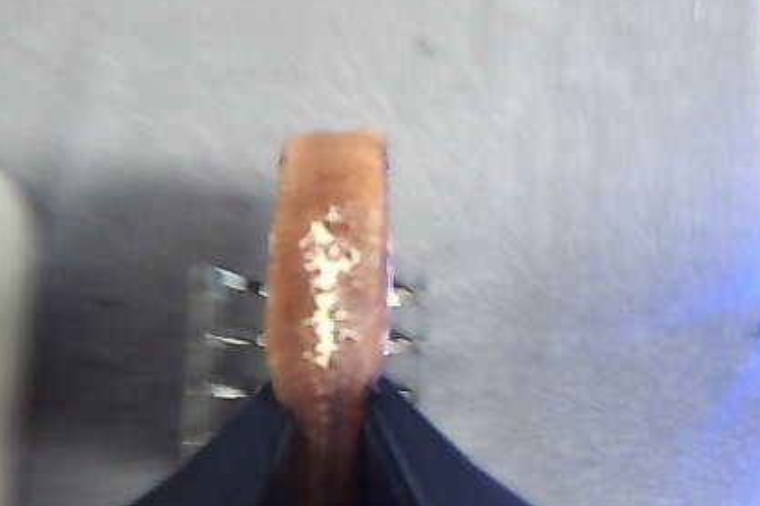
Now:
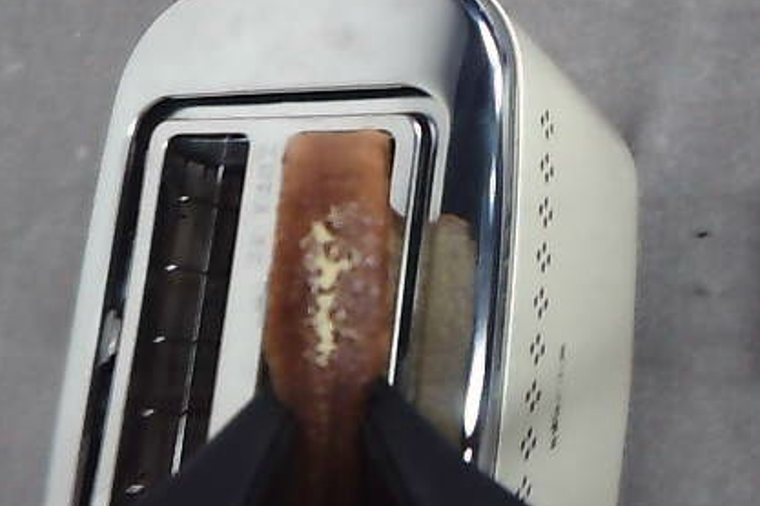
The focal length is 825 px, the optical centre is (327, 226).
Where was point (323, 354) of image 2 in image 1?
moved
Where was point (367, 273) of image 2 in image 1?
moved
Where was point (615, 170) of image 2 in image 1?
out of view
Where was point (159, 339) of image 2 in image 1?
out of view
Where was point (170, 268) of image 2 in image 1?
out of view
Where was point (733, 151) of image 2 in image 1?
[134, 216]
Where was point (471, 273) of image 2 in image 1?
out of view
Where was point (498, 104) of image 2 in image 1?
out of view
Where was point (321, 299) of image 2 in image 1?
moved
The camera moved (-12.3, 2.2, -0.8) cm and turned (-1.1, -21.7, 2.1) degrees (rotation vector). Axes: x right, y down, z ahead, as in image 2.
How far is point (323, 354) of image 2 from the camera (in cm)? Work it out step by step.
Match in image 1: it moved, so can't triangulate
Depth by eye ≈ 11.3 cm
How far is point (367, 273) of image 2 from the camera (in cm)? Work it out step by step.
Match in image 1: it moved, so can't triangulate
Depth by eye ≈ 11.7 cm
